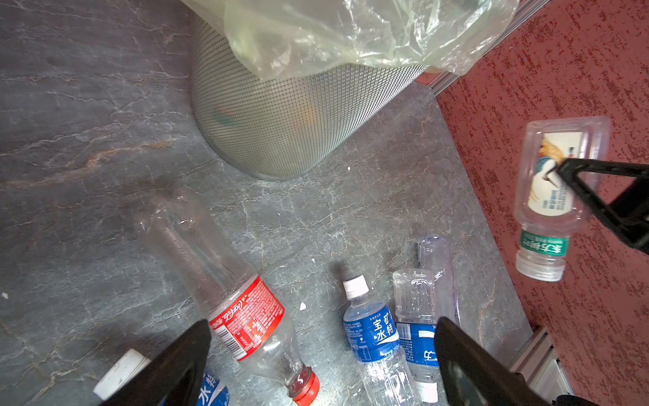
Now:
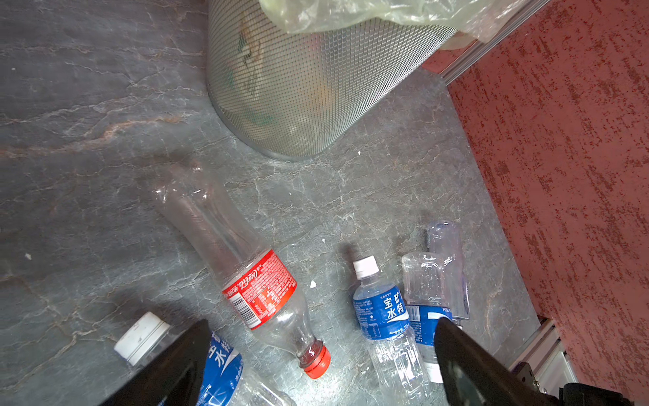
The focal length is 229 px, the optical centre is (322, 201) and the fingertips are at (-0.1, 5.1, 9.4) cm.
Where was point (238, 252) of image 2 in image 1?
[223, 282]
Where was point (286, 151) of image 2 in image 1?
[273, 172]
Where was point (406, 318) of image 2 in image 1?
[396, 339]
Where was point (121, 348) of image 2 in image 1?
[101, 391]
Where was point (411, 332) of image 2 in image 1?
[402, 352]
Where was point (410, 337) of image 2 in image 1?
[400, 358]
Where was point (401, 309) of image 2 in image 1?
[390, 330]
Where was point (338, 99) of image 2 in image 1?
[321, 126]
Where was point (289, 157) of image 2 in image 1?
[277, 178]
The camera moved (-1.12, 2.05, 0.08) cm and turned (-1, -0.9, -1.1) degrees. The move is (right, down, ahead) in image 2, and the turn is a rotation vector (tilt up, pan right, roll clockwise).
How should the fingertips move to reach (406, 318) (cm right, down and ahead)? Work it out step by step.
In image 1: (396, 339)
Lens distortion: small, but non-square pixels can throw off triangulation
Depth ≈ 28.4 cm
Right of the camera ≈ 10.5 cm
Down from the camera ≈ 13.6 cm
Offset = (right, down, depth) - fingertips = (10.5, 13.6, 28.4) - (-0.1, 5.1, 9.4) = (10.6, 8.5, 19.0) cm
Would closing now pinch that exact spot? no
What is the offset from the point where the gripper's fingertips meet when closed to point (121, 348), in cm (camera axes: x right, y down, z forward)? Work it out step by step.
In image 1: (101, 391)
Lens distortion: small, but non-square pixels can throw off triangulation
Depth ≈ 17.1 cm
Right of the camera ≈ -15.0 cm
Down from the camera ≈ 10.3 cm
Offset = (right, down, depth) - fingertips = (-15.0, 10.3, 17.1) - (-0.1, 5.1, 9.4) = (-14.9, 5.2, 7.7) cm
Would closing now pinch that exact spot? no
